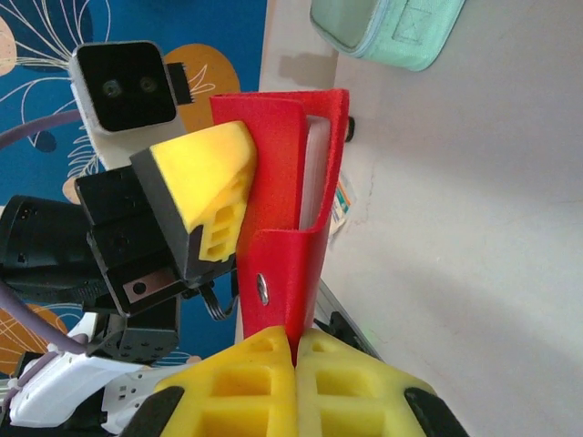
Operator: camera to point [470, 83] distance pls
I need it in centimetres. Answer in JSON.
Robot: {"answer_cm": 33.4}
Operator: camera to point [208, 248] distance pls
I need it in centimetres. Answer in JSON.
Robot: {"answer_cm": 14.1}
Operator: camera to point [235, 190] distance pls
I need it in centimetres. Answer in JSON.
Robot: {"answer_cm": 12.3}
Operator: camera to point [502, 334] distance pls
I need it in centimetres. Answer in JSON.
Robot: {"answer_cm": 29.0}
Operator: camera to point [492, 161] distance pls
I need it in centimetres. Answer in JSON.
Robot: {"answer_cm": 30.6}
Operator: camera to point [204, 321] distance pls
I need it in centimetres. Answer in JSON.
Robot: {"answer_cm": 79.9}
